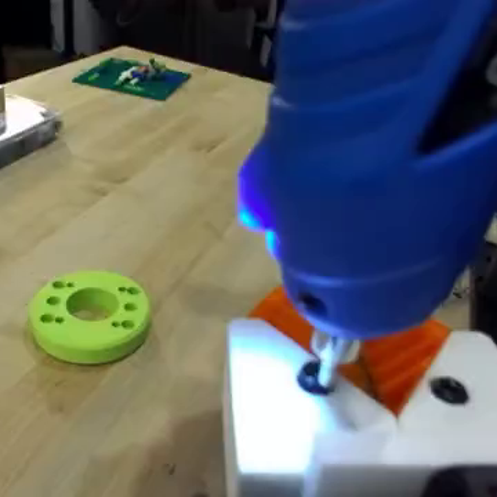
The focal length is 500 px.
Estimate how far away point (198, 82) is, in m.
0.913
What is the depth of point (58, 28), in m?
2.330
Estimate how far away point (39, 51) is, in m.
2.281
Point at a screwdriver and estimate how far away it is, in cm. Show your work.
Location: (391, 152)
Edge pixels: (266, 128), (495, 210)
Size in pixels = √((495 − 266)² + (210 − 128)²) = 243 px
Actual size ≈ 5.2 cm
Distance from the camera = focal length × actual size / size in pixels = 500 × 5.2 / 243 = 10.7 cm
